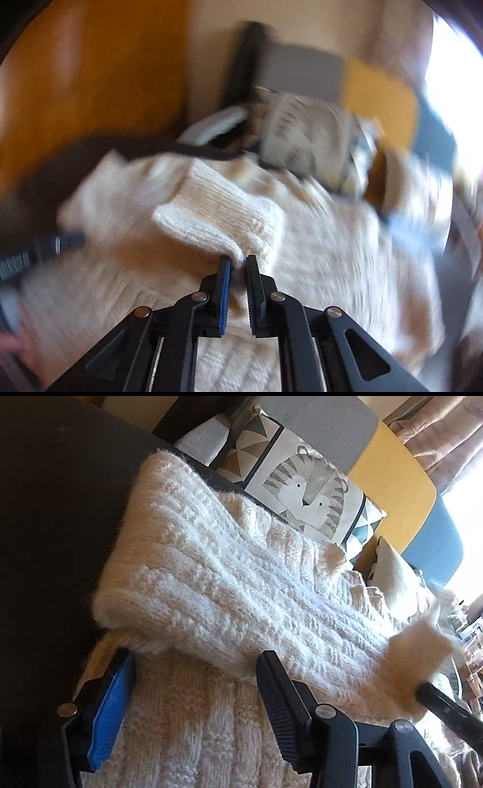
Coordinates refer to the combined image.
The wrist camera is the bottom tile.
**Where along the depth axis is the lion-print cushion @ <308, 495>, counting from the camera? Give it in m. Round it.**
Somewhere near 0.71 m.

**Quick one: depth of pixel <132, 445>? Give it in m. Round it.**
0.26 m, roughly.

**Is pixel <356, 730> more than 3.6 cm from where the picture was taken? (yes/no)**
yes

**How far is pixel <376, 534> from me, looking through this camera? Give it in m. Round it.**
It's 0.88 m away.

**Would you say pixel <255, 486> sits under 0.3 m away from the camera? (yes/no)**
no

